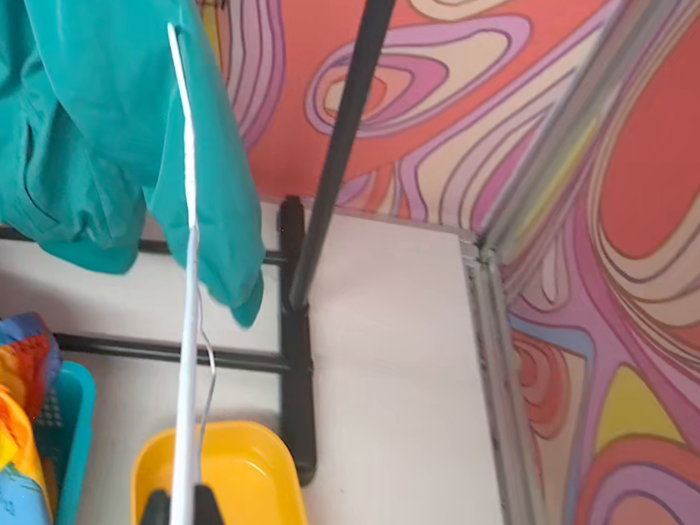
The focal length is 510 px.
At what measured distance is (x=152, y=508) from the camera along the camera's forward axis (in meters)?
0.083

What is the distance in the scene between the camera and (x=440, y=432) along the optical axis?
26.38 inches

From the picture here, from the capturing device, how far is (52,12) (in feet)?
0.745

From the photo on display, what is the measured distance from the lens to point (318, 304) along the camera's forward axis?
2.424 ft

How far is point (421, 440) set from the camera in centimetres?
65.8

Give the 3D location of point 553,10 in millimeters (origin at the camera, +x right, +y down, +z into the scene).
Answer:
(217, -271, 672)

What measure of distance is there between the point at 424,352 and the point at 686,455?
27.7 centimetres

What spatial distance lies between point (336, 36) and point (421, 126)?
0.177 metres

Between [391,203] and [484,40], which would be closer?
[484,40]

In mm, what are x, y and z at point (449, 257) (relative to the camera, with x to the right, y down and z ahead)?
(133, -10, 850)

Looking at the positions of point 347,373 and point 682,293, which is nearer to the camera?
point 682,293

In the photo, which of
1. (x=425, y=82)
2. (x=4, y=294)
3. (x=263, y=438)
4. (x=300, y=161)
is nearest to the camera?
(x=263, y=438)

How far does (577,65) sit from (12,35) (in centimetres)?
65.2

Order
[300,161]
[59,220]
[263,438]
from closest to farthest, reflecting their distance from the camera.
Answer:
[59,220] < [263,438] < [300,161]

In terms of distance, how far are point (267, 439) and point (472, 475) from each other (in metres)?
0.241

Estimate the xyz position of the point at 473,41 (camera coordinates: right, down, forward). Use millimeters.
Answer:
(141, -256, 697)

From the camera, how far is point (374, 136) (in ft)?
2.611

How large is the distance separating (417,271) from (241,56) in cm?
38.9

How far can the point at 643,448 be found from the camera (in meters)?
0.554

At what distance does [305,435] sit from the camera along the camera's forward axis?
58.2cm

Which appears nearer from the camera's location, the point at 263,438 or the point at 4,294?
the point at 263,438

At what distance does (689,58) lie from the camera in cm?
59.9

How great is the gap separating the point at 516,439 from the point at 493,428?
0.028 m
